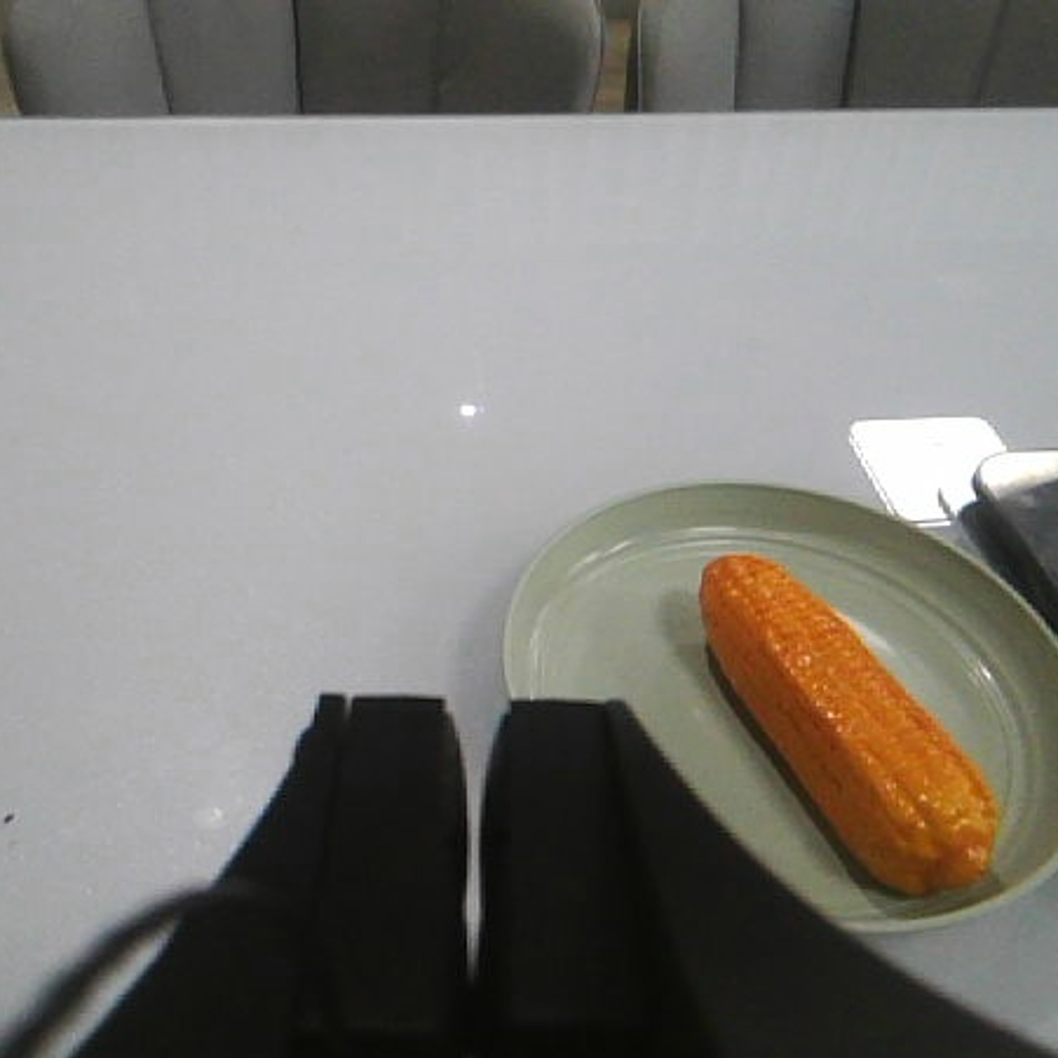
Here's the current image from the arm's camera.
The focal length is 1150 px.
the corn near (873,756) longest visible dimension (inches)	5.2
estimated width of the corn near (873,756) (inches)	1.7
